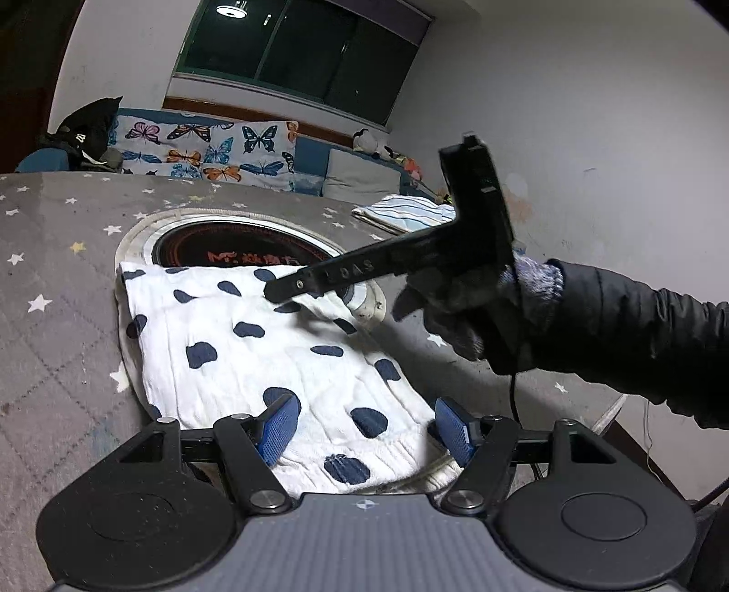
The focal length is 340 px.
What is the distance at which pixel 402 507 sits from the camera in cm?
6.0

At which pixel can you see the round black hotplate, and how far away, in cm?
(237, 248), 38.4 cm

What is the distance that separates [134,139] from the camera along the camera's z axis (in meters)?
1.274

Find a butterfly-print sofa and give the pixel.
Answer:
(205, 150)

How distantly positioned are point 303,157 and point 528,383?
204.3cm

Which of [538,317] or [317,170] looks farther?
[317,170]

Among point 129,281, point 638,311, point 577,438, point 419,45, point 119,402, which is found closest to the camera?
point 577,438

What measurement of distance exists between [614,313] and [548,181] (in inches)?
76.19

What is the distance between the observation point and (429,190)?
2.470 m

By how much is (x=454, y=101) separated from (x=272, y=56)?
4.880 feet

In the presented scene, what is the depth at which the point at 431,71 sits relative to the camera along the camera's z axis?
7.715ft

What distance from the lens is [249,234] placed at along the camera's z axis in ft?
1.418

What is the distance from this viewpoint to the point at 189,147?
4.876ft

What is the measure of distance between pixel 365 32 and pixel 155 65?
1.840m

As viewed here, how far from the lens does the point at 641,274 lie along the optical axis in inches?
52.19

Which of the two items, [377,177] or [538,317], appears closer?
[538,317]

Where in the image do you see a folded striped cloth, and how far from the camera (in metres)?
(406, 214), 0.724 metres

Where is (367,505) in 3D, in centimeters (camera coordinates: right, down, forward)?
(0.0, 3.7, 6.1)

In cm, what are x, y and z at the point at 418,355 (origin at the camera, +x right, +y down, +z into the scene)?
(5.0, 3.5, 32.2)

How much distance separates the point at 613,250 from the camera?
4.759 feet
